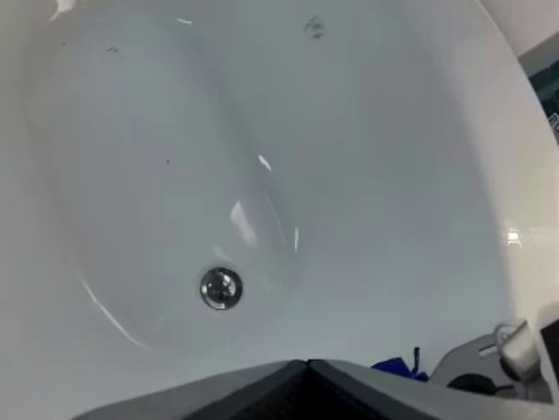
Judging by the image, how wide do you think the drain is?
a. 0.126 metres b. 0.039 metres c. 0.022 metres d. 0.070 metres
d

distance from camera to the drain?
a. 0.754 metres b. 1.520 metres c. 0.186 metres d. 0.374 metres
d

